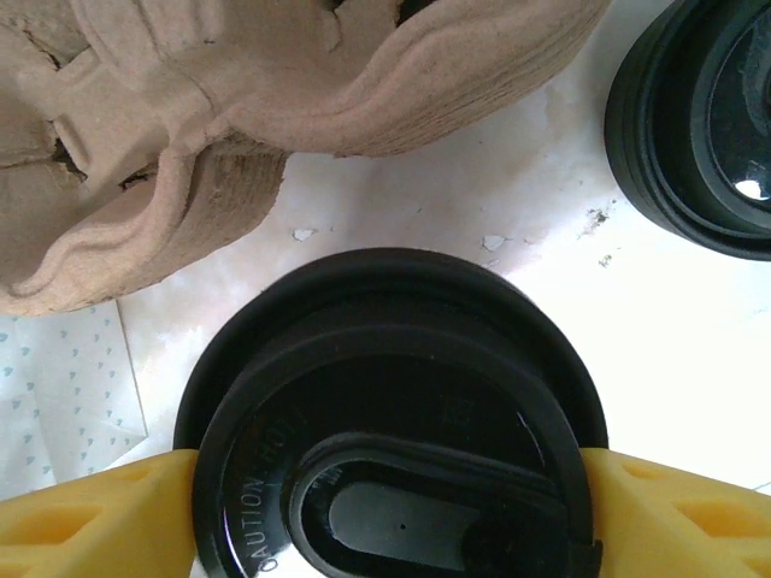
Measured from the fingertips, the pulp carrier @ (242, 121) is 8.1 centimetres away.
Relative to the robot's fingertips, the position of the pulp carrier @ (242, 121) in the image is higher.
